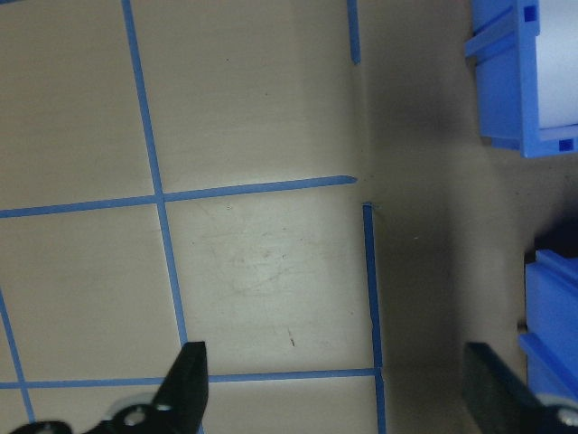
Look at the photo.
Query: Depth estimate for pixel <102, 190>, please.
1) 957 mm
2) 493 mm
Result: 2
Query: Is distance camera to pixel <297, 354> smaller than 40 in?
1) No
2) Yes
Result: 2
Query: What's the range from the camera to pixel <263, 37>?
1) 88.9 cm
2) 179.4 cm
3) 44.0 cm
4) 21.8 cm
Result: 3
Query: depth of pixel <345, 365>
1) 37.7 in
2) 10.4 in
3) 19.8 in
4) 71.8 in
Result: 3
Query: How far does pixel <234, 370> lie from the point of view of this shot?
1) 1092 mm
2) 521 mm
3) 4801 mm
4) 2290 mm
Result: 2
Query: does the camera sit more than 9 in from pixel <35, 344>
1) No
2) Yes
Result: 2
